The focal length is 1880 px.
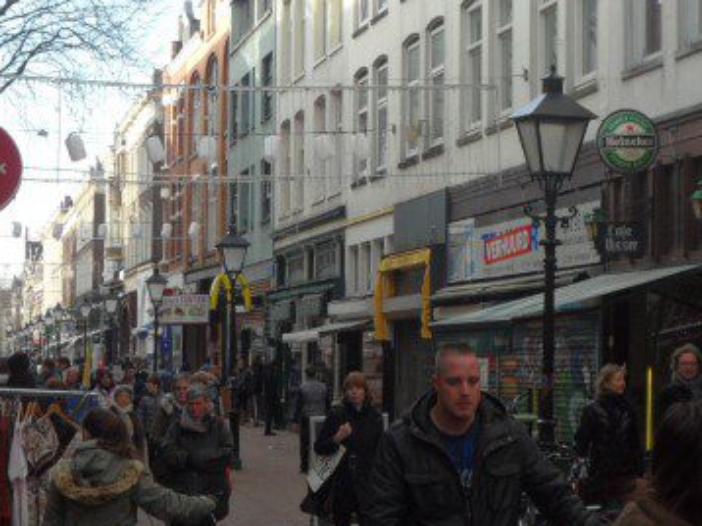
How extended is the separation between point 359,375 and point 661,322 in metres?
9.27

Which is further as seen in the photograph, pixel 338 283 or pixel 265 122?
pixel 265 122

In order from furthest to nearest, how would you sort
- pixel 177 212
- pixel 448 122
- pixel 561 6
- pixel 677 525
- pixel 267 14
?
1. pixel 177 212
2. pixel 267 14
3. pixel 448 122
4. pixel 561 6
5. pixel 677 525

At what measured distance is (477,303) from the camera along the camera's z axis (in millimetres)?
31691

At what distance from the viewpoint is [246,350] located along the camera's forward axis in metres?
55.0

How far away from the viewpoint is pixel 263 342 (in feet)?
170

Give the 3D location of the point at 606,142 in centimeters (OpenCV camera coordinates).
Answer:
(310, -146, 2294)

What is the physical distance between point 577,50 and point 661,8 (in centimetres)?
336

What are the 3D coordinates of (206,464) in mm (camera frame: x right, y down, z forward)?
(-1132, 1578, 14795)

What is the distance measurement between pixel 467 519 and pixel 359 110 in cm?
3540

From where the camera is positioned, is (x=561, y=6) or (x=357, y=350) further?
(x=357, y=350)

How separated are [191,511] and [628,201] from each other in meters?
16.3

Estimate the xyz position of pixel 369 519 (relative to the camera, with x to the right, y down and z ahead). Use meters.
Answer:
(0.06, 0.82, 6.10)

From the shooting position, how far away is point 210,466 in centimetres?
1484

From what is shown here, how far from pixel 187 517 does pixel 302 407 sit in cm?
1949

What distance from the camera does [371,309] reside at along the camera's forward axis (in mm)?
39230

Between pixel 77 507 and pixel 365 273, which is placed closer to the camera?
pixel 77 507

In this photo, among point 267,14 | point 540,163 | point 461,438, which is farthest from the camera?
point 267,14

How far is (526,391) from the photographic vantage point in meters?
28.1

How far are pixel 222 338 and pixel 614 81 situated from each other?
84.4ft

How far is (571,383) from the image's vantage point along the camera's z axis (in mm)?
26412

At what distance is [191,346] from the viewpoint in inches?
2586

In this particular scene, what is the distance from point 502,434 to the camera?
623 cm
